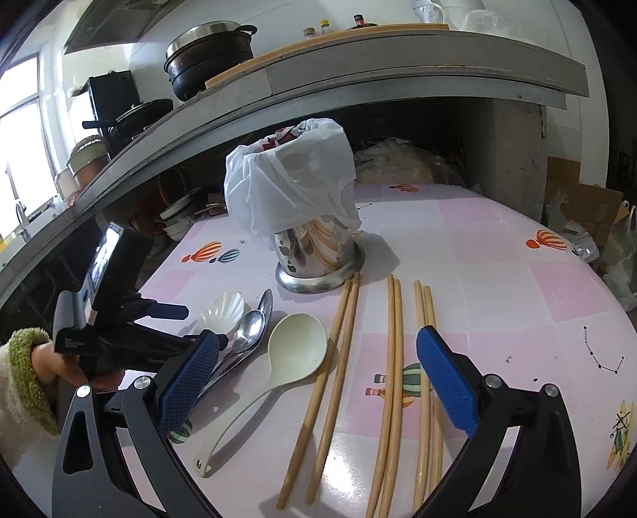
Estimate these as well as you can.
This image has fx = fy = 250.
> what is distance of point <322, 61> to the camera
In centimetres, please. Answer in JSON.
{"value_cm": 28.1}
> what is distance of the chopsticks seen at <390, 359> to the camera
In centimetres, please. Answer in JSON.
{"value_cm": 18.5}
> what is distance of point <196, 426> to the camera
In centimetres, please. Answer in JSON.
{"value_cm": 16.6}
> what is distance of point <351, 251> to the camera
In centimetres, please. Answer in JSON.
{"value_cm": 29.7}
